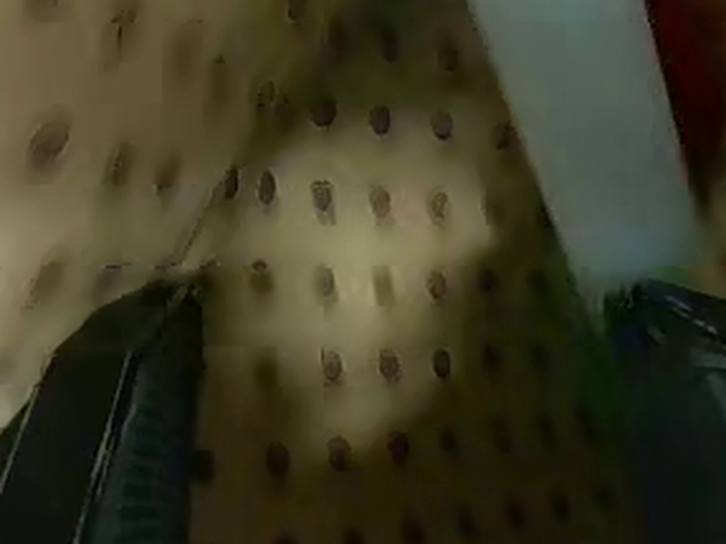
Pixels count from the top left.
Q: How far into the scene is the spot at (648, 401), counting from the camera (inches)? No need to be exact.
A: The camera is 4 in from the spot at (648, 401).
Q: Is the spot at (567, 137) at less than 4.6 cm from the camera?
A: no
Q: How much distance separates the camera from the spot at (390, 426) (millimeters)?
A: I'd estimate 126 mm.
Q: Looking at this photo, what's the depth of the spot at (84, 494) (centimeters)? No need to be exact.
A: 7 cm.
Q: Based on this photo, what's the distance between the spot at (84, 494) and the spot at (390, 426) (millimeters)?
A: 63 mm
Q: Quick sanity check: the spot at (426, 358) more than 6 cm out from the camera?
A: yes
